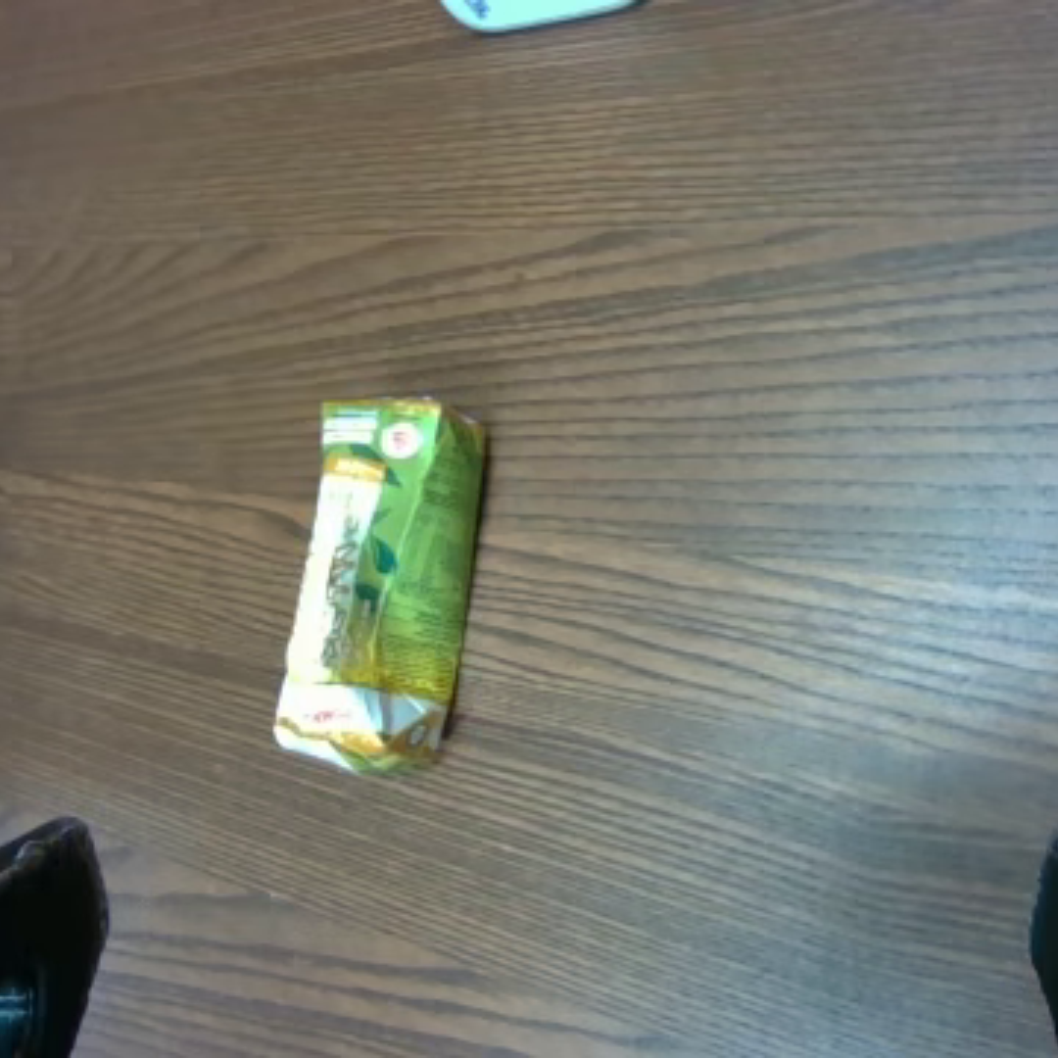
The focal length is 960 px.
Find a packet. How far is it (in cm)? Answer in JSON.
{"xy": [377, 642], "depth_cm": 34.1}
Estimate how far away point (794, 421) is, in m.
0.330
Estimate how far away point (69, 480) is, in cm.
47.9
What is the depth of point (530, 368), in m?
0.377
